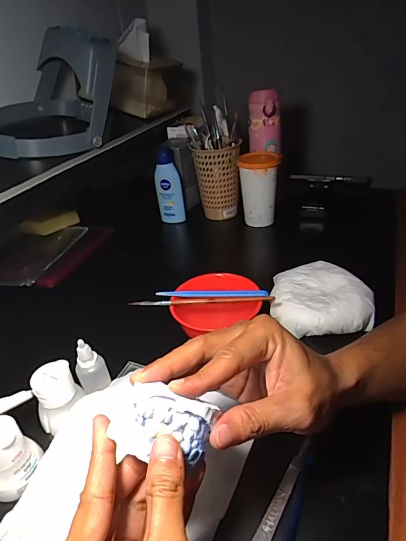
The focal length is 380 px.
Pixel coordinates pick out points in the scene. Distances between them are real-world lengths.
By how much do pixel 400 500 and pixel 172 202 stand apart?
1.936ft

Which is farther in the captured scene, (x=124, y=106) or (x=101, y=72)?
(x=124, y=106)

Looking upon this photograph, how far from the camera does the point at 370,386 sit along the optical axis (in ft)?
1.010

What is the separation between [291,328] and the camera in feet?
1.477

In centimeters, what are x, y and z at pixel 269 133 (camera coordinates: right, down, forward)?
(12.4, -25.5, 69.9)

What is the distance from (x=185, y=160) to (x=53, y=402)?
52.7 cm

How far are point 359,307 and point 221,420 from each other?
267 millimetres

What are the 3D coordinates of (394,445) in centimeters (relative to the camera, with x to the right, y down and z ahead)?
(17.0, 15.5, 33.3)

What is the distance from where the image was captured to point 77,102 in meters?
0.699

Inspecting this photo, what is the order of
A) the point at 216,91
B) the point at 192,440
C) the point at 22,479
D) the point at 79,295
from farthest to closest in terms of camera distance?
the point at 216,91, the point at 79,295, the point at 22,479, the point at 192,440

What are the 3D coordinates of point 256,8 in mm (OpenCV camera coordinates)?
(119, -577, 825)

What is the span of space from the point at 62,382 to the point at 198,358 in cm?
17.6

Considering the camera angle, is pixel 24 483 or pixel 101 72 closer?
pixel 24 483

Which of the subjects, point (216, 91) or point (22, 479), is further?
point (216, 91)

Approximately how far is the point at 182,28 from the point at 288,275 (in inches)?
37.04

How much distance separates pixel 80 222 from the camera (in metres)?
0.802

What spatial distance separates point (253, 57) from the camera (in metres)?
1.067

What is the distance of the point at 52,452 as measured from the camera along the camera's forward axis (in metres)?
0.338

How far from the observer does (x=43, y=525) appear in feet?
0.959

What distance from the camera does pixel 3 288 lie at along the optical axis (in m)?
0.605

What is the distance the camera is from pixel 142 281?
693 mm

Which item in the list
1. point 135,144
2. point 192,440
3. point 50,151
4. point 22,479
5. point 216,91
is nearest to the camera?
point 192,440

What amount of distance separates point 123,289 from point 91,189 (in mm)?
241
